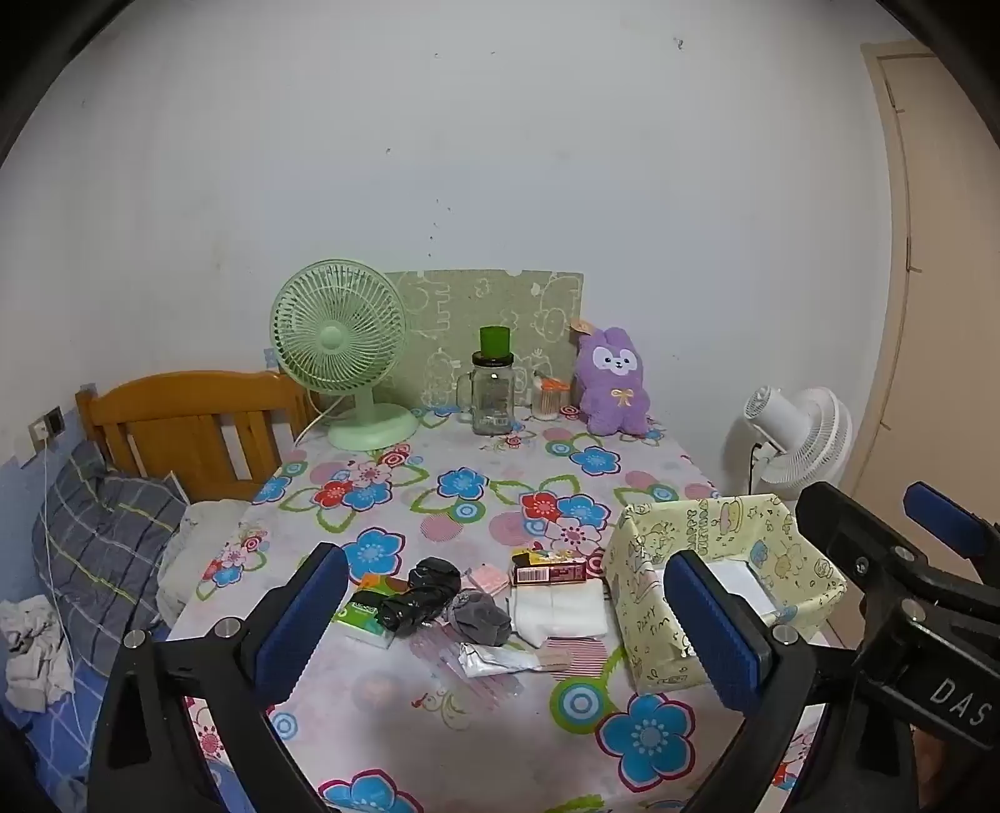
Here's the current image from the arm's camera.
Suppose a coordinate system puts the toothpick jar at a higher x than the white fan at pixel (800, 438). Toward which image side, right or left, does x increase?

left

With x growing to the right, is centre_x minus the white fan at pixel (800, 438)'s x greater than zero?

no

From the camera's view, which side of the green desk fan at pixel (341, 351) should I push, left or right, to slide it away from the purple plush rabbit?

right

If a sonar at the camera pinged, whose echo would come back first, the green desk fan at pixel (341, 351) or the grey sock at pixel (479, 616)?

the grey sock

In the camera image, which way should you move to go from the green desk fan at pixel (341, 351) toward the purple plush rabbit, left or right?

right

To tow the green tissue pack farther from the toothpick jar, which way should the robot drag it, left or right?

left

